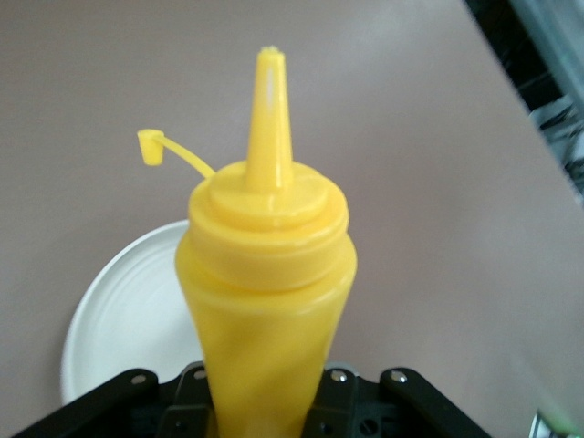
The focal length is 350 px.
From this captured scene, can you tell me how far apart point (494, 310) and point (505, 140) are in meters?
0.34

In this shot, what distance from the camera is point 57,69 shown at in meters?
0.28

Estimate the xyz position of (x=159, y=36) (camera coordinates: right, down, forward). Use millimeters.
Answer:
(-131, -178, 339)

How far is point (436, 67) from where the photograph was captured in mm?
598

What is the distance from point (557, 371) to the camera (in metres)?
0.57

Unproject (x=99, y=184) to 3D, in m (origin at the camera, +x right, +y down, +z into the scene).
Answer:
(-0.156, -0.028, 0.280)

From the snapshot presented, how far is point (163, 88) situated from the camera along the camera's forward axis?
32.9 centimetres

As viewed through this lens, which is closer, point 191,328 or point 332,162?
point 191,328

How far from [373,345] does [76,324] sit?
285 mm

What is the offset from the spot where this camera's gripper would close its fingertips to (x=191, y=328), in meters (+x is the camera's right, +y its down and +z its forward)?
(-0.073, 0.028, 0.122)

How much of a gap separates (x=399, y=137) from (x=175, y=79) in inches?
12.07

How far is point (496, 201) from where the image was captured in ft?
1.95

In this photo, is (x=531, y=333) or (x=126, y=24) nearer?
(x=126, y=24)

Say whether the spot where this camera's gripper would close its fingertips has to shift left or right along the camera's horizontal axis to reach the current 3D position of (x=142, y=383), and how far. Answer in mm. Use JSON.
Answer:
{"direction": "left", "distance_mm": 37}

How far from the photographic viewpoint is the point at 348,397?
0.340 ft

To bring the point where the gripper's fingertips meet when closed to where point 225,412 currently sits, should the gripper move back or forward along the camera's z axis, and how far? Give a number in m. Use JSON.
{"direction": "back", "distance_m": 0.064}

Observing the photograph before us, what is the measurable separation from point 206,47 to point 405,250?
0.33 m

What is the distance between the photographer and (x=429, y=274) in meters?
0.46

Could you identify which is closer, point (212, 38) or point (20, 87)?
point (20, 87)

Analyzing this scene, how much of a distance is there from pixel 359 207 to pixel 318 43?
223 millimetres

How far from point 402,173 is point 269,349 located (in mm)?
434

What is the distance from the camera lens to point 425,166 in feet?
1.68

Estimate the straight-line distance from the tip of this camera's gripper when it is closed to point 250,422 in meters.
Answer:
0.06

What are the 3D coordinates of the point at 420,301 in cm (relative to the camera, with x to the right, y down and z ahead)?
(15.7, 10.1, 43.9)

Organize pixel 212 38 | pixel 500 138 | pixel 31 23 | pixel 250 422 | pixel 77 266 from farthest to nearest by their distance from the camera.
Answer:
pixel 500 138, pixel 212 38, pixel 31 23, pixel 77 266, pixel 250 422

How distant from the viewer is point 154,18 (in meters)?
0.34

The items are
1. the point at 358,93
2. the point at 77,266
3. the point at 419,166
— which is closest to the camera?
the point at 77,266
